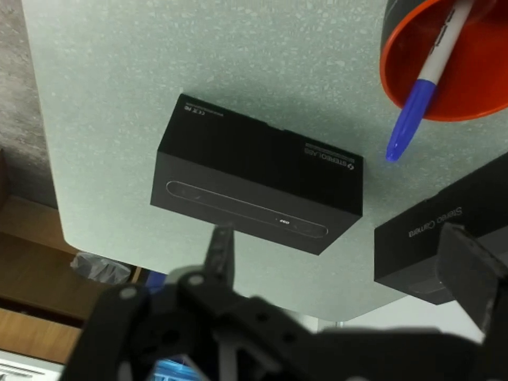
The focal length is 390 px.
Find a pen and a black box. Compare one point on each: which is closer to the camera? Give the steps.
Pen: pixel (418, 99), depth ≈ 23.1 cm
Black box: pixel (249, 176), depth ≈ 35.9 cm
Comparison: 23.1 < 35.9
Closer to the camera: pen
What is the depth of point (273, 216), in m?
0.401
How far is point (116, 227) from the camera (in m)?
0.673
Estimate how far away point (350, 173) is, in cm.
40.1
